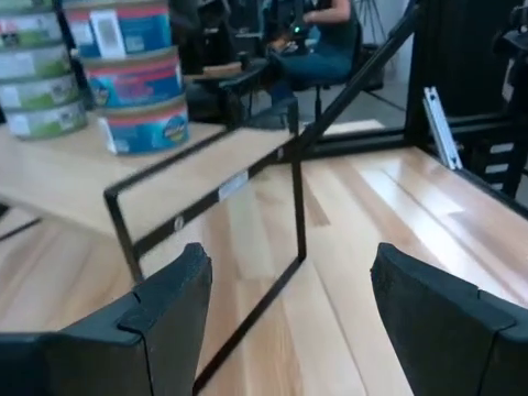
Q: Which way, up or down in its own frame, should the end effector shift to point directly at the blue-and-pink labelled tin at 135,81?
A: Up.
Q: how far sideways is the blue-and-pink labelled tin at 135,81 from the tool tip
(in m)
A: Left by 0.112 m.
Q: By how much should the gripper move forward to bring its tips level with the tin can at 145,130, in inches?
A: 8.7 in.
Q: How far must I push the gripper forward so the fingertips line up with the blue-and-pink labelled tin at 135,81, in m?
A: 0.215 m.
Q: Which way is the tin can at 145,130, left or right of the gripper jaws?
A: Left.
